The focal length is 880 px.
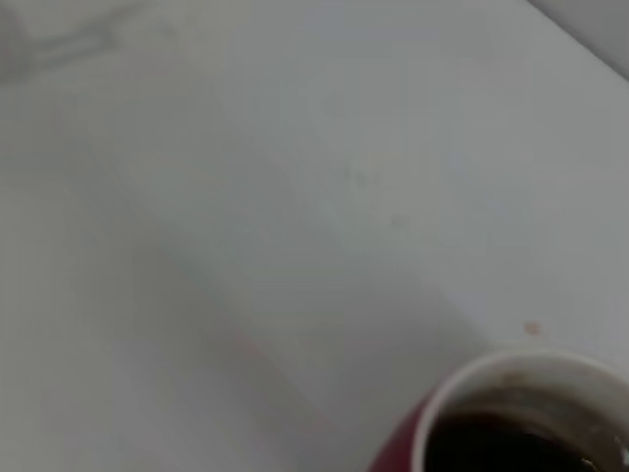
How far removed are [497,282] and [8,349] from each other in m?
0.187

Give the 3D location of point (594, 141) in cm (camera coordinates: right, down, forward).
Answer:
(13.1, -4.4, 41.1)

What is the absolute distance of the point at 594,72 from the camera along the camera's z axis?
0.437m

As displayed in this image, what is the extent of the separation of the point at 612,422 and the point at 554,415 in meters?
0.020

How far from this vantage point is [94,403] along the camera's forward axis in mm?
309

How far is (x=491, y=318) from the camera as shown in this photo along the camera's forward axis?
34.8 cm

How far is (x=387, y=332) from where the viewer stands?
339 mm

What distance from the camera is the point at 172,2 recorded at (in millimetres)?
427

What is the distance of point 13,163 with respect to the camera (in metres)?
0.362

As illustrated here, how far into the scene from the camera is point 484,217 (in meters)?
0.376

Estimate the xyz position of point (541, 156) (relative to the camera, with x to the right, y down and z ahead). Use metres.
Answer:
(0.104, -0.036, 0.401)

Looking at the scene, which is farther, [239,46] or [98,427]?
[239,46]

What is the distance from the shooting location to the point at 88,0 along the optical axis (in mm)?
420

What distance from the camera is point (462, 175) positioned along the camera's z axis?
15.29 inches

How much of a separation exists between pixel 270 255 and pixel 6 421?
0.111 metres

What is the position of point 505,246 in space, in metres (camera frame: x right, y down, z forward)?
(0.080, 0.005, 0.369)

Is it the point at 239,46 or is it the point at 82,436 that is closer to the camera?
the point at 82,436

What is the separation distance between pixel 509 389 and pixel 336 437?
0.261ft

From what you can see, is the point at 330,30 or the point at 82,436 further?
the point at 330,30

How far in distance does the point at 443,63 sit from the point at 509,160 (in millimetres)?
63

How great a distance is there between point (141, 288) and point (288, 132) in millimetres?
99
